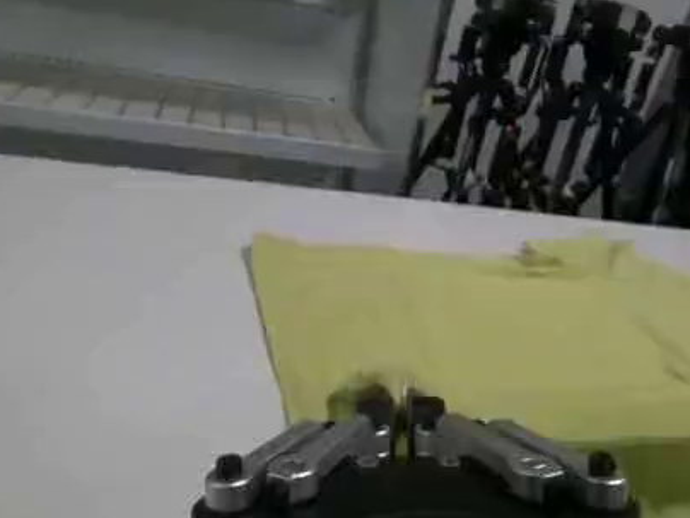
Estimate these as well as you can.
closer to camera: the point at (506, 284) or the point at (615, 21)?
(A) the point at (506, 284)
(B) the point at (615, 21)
A
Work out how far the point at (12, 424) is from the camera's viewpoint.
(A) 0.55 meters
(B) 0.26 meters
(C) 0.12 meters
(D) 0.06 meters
B
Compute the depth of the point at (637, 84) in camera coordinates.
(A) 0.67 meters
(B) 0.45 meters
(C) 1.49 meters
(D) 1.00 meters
C
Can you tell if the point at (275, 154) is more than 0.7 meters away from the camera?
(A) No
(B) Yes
B
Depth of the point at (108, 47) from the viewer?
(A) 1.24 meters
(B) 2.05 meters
A
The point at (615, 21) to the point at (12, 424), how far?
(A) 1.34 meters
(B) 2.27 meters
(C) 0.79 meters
A
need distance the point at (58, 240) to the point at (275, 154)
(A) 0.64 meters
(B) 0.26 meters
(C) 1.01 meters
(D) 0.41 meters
A
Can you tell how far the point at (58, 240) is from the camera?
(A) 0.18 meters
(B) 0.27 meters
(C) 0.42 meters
C
